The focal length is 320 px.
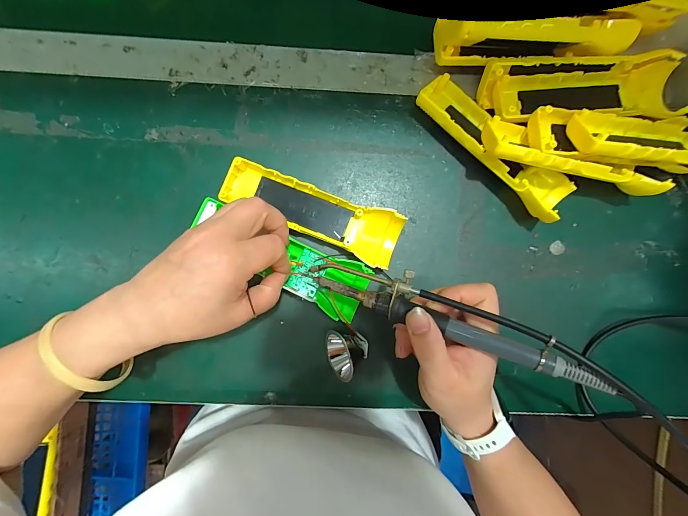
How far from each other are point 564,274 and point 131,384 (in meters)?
0.418

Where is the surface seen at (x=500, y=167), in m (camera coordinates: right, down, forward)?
(0.139, -0.081, 0.287)

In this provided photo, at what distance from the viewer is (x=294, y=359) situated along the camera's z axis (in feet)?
0.988

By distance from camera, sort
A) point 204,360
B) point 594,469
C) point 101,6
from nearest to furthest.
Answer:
point 204,360
point 101,6
point 594,469

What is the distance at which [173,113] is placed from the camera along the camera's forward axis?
0.997 feet

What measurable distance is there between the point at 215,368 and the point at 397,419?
20.7cm

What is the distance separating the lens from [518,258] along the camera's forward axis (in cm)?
31.2

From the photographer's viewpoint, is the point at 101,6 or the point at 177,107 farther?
the point at 101,6

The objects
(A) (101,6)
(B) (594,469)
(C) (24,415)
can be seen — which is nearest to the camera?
(C) (24,415)

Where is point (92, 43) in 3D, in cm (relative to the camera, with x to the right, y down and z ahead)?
(-23.7, -20.1, 29.9)

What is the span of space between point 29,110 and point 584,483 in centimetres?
104.7

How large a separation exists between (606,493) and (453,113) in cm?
76.0

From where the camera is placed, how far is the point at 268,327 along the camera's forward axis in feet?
0.989

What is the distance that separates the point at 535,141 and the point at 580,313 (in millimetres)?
168

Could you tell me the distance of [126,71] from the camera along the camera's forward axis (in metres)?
0.301

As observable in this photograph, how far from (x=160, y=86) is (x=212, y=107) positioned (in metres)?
0.052

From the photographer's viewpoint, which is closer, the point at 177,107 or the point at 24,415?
the point at 24,415

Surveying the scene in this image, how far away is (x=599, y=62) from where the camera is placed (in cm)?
28.3

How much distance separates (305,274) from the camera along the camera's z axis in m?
0.277

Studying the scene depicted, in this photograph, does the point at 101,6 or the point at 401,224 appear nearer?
the point at 401,224

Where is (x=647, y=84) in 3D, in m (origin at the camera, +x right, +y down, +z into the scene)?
(0.287, -0.164, 0.306)

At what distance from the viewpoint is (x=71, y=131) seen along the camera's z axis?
299mm

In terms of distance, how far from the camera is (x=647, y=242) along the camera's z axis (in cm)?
31.3
